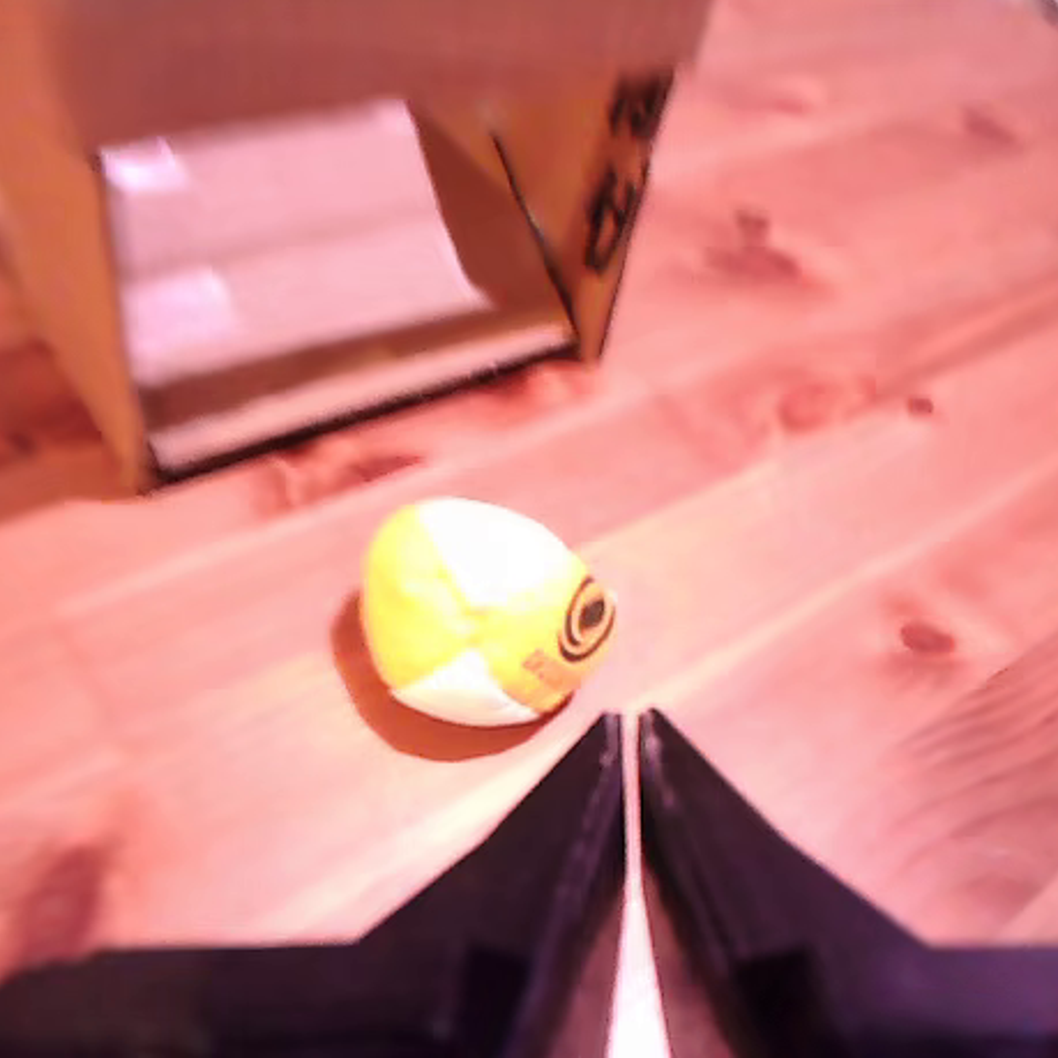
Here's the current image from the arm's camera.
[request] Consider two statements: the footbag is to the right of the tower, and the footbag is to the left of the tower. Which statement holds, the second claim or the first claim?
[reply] the first claim
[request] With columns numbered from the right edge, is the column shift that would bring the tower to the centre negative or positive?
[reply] negative
